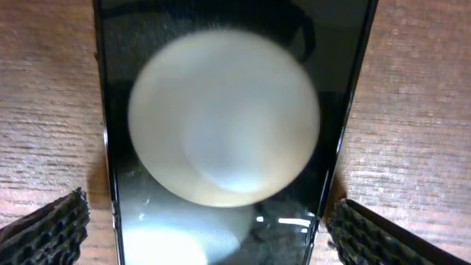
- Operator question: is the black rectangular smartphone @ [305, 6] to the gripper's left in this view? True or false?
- false
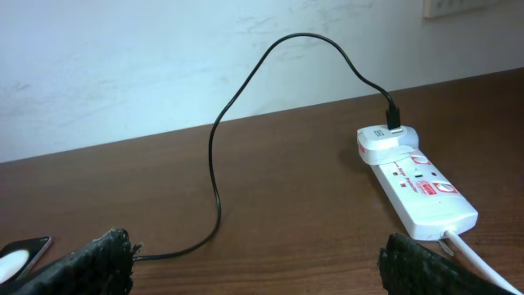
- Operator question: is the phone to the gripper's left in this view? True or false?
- true
